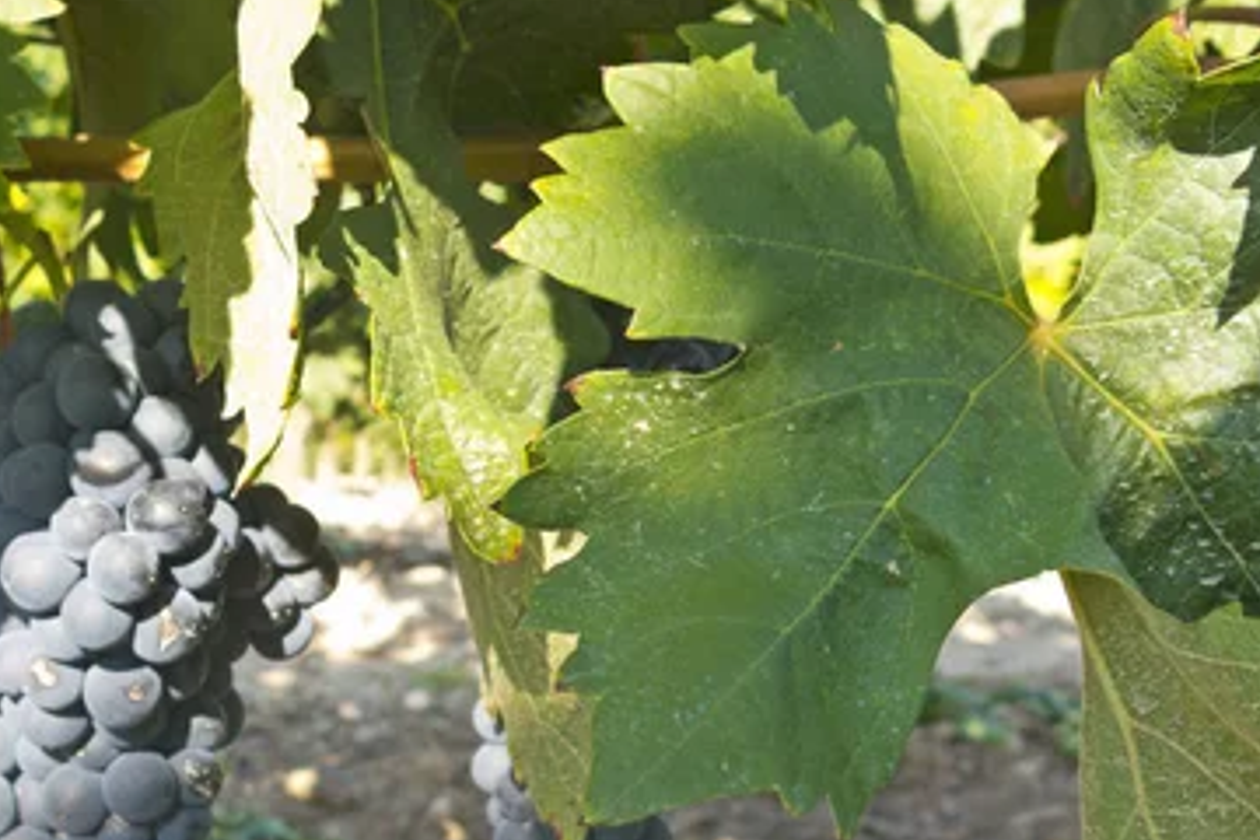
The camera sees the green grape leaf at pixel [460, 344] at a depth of 71.8 centimeters.
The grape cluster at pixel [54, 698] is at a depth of 77.8 centimeters.
